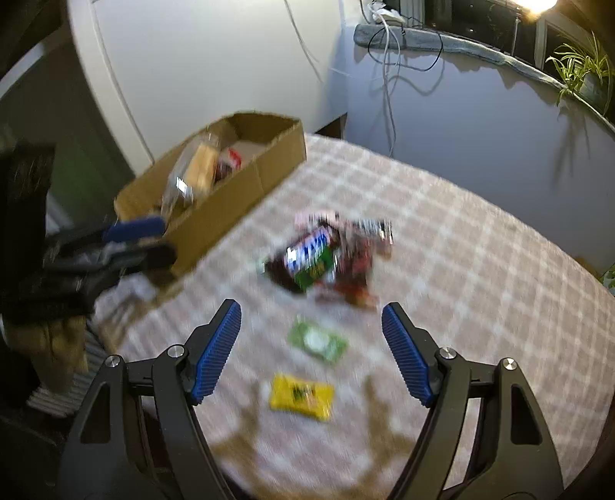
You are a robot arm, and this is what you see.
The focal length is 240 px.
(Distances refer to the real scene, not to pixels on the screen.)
Query: how far the spot at (x=463, y=144) from the spot at (x=425, y=124)
Result: ~12.7cm
Query: Could you estimate how far the spot at (x=489, y=105) is from the camera?
Result: ~39.4cm
Query: The spot at (x=425, y=124) or the spot at (x=396, y=374), which one's closer?
Result: the spot at (x=396, y=374)
Query: I need to know if the spot at (x=266, y=155) is closer than 60cm to the camera.
Result: yes
Query: I'm wondering how far the spot at (x=271, y=317) is from the spot at (x=396, y=374).
Result: ~11.6cm
Query: Do you think the spot at (x=271, y=317) or the spot at (x=463, y=144) is closer to the camera?
Result: the spot at (x=271, y=317)
Query: From where this photo was taken, how far away is the spot at (x=243, y=44)?
Result: ~33.1cm
Query: If you measured straight from the spot at (x=489, y=105) to the spot at (x=266, y=155) with a ruler, what would you get?
Result: ~58.4cm
